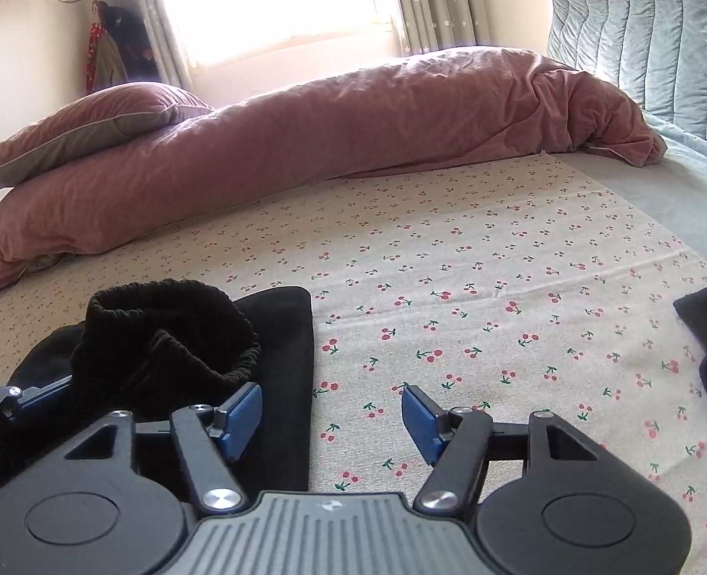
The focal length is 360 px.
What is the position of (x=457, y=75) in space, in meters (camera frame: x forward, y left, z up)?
(0.592, -0.199, 0.398)

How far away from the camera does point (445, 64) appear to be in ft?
2.038

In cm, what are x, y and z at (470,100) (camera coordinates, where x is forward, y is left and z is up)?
(58.5, -21.4, 33.7)

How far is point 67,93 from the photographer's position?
1.520 m

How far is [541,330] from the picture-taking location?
262 mm

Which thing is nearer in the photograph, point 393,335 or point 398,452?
point 398,452

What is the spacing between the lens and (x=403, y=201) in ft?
1.712

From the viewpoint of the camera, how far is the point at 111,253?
569 mm

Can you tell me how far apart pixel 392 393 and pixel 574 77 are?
2.462 ft

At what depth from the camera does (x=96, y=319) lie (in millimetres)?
162

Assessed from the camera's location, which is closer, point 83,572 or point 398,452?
point 83,572

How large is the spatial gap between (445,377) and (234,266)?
0.295m

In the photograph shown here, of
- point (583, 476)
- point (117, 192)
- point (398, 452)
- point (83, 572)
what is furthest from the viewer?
point (117, 192)

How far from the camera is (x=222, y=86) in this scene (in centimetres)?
209.6

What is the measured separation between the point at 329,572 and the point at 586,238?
432 millimetres

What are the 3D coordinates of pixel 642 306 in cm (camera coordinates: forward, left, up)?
(25.7, -26.1, -1.2)

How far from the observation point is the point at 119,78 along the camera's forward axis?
166.6cm

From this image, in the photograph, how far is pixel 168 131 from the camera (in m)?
0.594

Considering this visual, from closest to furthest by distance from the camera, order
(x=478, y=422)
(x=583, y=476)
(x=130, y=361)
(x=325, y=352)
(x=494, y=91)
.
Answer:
(x=583, y=476) < (x=478, y=422) < (x=130, y=361) < (x=325, y=352) < (x=494, y=91)

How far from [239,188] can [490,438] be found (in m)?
0.572

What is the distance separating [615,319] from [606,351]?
1.69 inches

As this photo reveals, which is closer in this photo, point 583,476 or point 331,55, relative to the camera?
point 583,476

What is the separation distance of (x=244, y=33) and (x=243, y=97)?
0.458 metres
